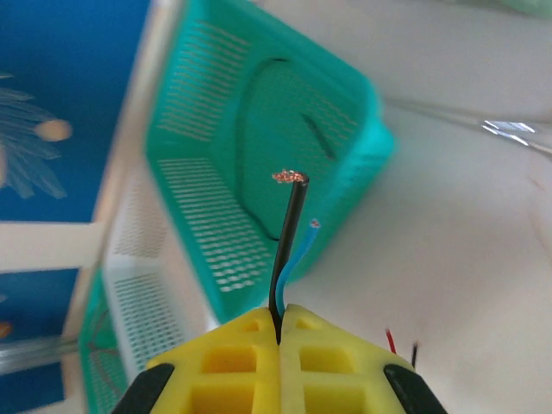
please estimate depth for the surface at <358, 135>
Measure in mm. 222 mm
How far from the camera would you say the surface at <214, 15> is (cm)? 43.6 cm
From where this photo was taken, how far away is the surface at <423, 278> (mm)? 288 mm
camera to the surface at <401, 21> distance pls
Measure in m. 0.317 m
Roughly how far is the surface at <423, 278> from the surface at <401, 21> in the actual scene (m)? 0.238 m
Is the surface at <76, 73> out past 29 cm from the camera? Yes
